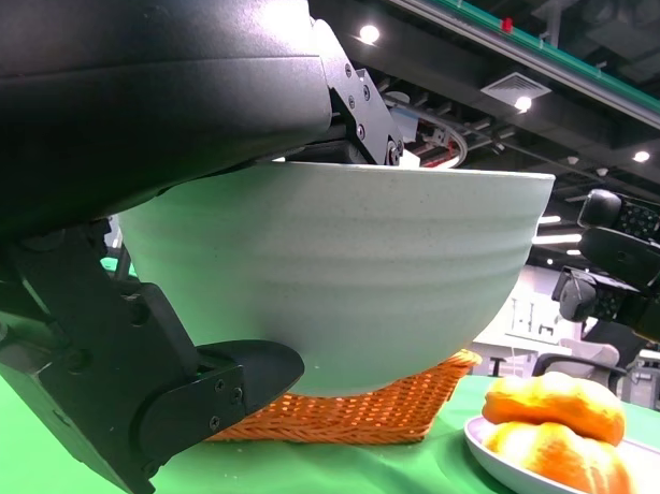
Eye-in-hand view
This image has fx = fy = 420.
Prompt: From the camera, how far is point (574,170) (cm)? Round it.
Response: 478

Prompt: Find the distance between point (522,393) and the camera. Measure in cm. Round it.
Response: 34

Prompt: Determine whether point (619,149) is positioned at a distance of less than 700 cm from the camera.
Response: yep

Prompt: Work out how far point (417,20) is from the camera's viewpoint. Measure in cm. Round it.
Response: 346

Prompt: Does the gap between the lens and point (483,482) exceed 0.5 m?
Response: nope

